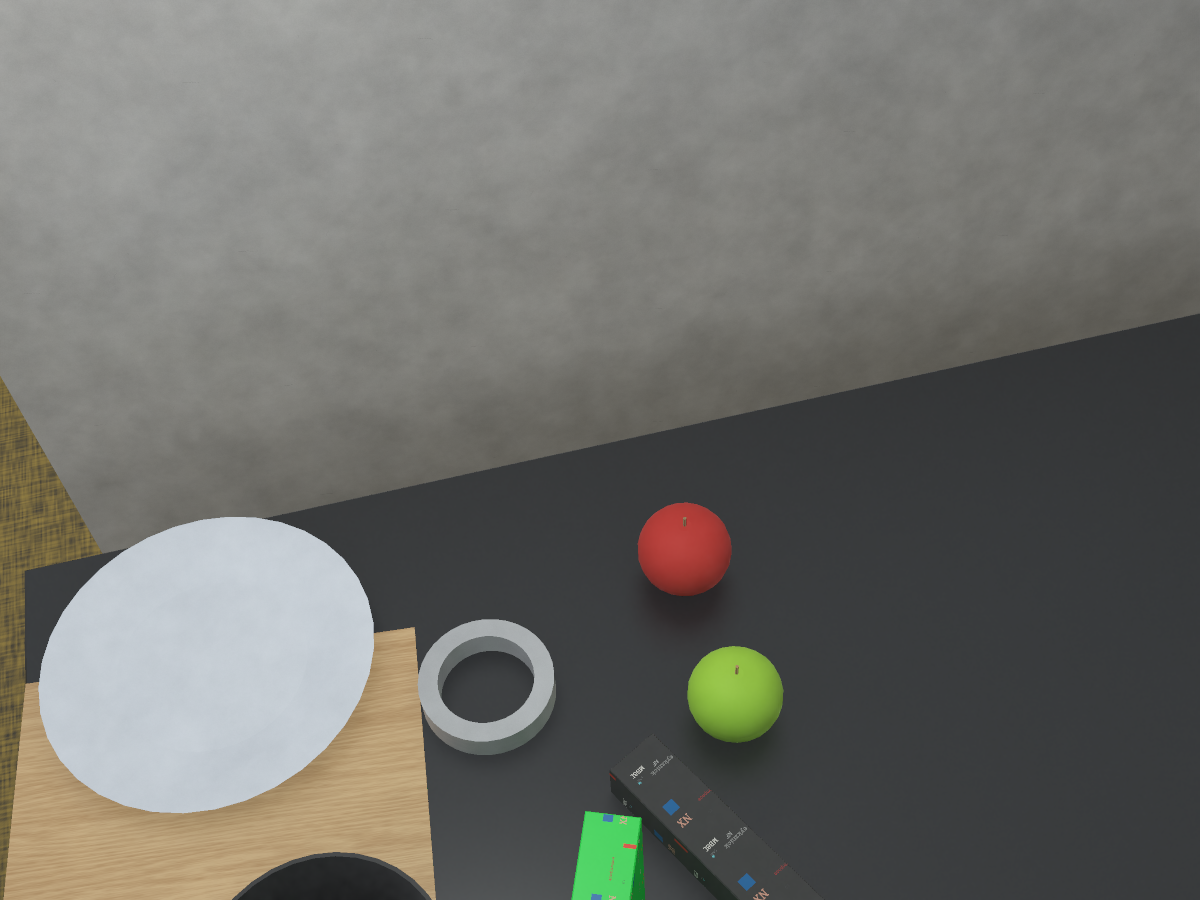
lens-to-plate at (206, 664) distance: 46.7 inches
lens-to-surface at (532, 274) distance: 55.6 inches
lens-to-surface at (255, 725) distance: 45.4 inches
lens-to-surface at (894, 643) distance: 46.4 inches
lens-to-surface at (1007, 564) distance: 48.0 inches
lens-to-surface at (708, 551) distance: 45.9 inches
